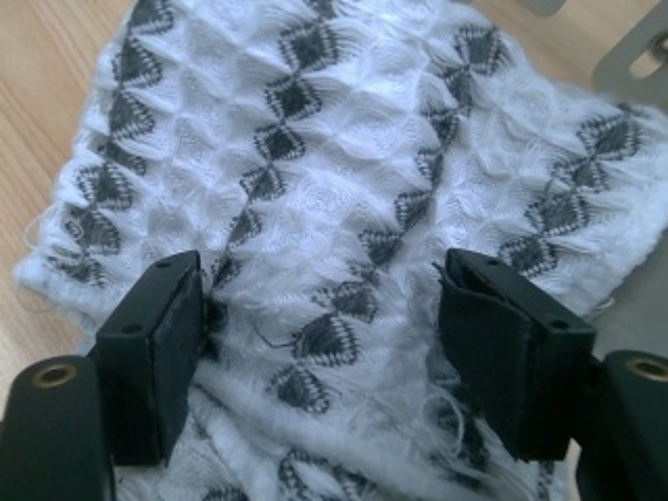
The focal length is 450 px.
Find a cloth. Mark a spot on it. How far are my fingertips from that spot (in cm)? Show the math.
Where the fingertips would meet: at (320, 285), depth ≈ 11.2 cm
Cloth: at (345, 157), depth ≈ 9.3 cm
Ahead = object depth − fingertip depth = 9.3 − 11.2 = -1.9 cm
Right of the fingertips ≈ 0.3 cm
Down from the fingertips ≈ -2.8 cm
Total distance = √(ahead² + right² + down²) = √((-1.9)² + 0.3² + (-2.8)²) = 3.4 cm
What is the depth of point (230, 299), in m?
0.090
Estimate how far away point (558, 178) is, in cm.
9.9
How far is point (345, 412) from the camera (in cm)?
8.1
